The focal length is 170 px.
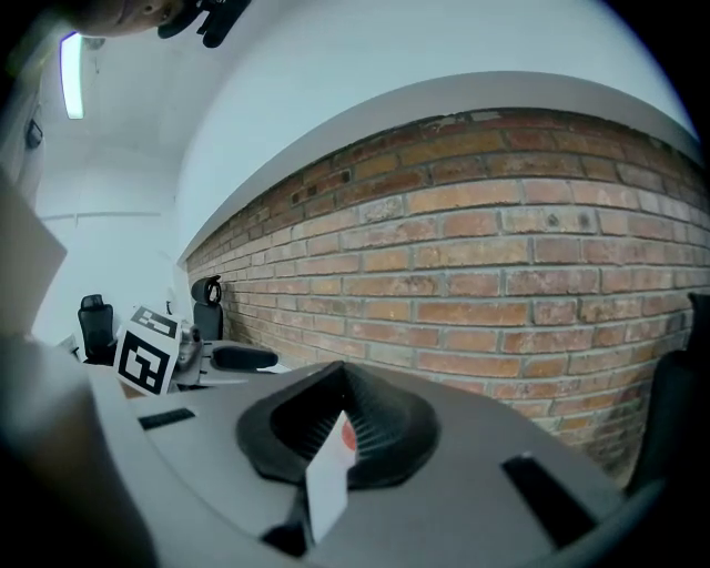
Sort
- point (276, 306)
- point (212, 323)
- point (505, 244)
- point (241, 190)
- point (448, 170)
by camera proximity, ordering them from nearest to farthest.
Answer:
point (505, 244) < point (448, 170) < point (241, 190) < point (276, 306) < point (212, 323)

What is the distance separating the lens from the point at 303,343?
544 millimetres

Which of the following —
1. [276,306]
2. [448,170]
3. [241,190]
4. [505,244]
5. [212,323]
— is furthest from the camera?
[212,323]

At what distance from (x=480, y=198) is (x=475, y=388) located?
39.7 centimetres

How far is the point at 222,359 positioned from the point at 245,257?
0.628 meters

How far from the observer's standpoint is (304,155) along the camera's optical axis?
1.157ft

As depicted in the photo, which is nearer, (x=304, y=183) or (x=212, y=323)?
(x=304, y=183)

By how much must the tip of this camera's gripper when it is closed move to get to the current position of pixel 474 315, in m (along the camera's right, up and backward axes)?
(0.245, -0.011, -0.178)

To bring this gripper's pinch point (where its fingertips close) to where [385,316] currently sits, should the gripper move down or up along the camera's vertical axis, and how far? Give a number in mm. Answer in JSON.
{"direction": "down", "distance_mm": 26}

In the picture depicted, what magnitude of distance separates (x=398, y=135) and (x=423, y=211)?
0.196 meters

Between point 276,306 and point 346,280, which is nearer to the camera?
point 346,280

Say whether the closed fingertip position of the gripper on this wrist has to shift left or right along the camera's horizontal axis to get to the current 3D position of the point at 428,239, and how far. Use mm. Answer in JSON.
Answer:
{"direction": "right", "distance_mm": 161}

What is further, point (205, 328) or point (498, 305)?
point (205, 328)

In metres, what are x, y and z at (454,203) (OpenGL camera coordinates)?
(0.198, 0.155, -0.280)

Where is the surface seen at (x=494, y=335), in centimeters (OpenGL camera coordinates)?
(27.8, -10.4, -26.5)

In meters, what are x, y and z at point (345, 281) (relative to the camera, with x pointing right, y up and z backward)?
(-0.018, 0.004, -0.428)

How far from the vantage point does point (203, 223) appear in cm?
65.3

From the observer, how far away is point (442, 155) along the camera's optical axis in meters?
0.273

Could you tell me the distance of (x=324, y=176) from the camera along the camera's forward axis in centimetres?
42.2

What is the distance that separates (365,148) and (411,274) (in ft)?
1.085

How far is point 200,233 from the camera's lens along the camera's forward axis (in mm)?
774

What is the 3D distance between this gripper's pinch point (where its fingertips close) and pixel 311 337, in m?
0.450

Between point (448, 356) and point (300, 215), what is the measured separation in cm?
54.7

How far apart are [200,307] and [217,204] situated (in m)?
0.572

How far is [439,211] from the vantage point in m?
0.298

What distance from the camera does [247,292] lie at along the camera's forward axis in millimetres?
715

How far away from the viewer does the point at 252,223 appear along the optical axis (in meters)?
0.638
